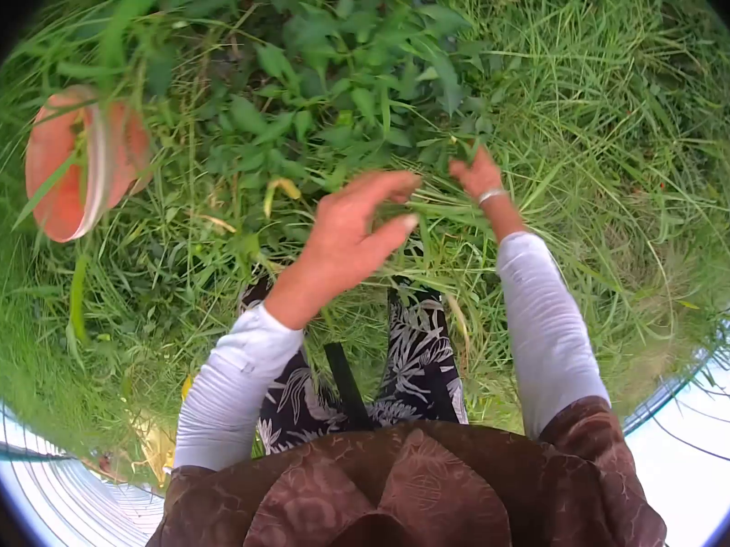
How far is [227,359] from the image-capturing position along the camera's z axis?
241 millimetres

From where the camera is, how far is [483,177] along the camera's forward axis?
381 mm

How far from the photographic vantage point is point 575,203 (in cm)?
49.1

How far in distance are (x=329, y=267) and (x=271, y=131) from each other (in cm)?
19.9

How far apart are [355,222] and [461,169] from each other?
26.6cm

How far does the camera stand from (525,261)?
0.29 metres

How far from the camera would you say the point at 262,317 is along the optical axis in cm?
24.3

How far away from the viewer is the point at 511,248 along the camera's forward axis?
31.1 centimetres

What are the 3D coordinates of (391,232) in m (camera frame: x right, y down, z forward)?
(0.022, -0.034, 0.229)

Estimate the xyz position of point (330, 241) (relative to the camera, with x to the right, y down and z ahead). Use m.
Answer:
(-0.027, -0.026, 0.221)

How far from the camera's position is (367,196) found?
21.9cm

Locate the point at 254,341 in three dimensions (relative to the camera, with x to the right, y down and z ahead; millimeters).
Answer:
(-100, 62, 235)

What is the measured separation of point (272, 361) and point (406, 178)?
0.676 feet

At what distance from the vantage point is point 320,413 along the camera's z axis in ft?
1.46

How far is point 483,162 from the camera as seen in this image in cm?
38.7
